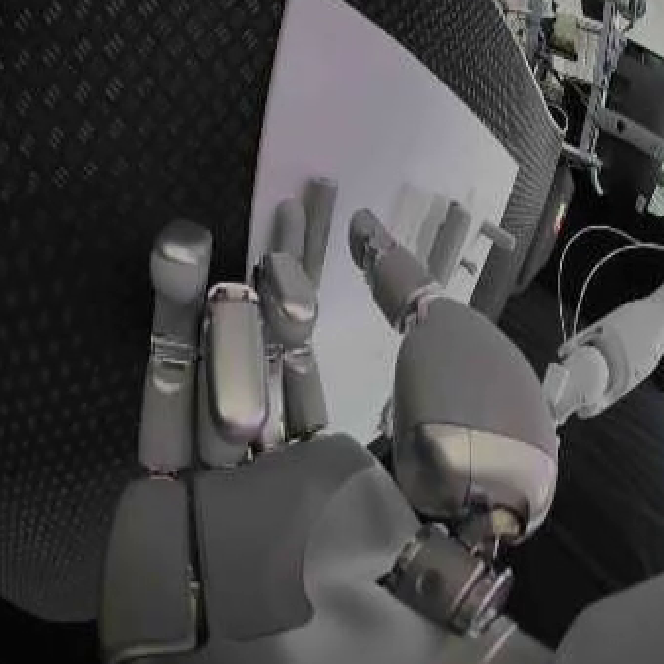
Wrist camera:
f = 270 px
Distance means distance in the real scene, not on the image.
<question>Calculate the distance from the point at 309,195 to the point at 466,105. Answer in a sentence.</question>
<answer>That's roughly 16.9 cm.</answer>
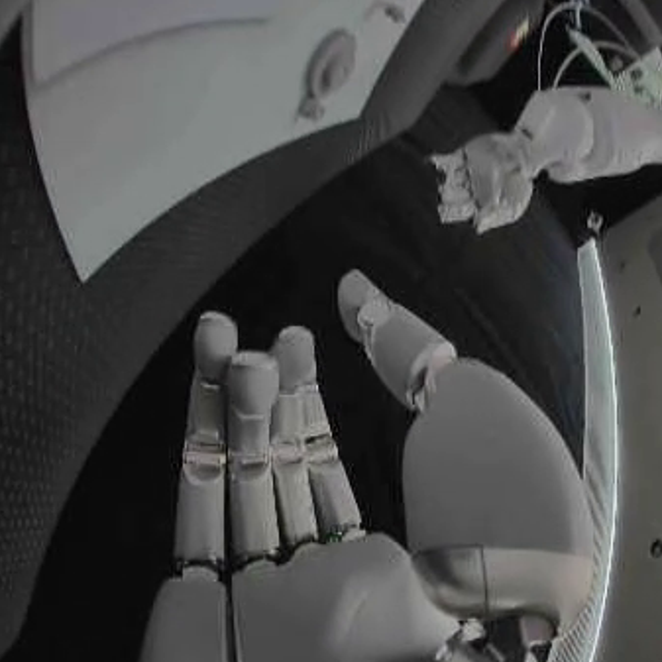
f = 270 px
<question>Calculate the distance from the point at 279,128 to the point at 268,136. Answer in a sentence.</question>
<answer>That's roughly 1.5 cm.</answer>
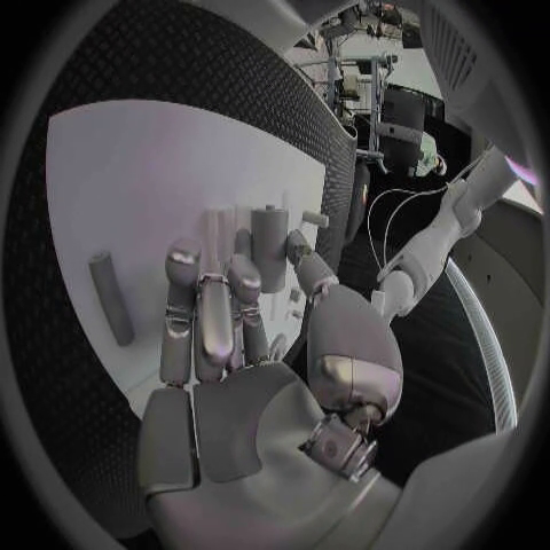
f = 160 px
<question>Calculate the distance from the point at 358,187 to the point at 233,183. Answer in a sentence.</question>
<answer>That's roughly 164.0 cm.</answer>
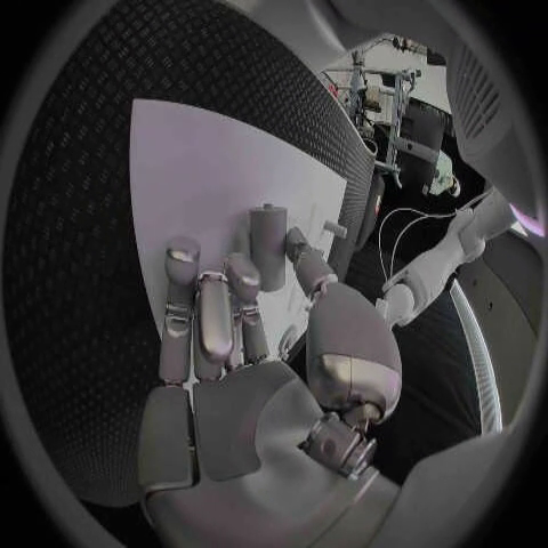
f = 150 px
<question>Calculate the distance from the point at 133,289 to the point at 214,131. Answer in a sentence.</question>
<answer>That's roughly 10.8 cm.</answer>
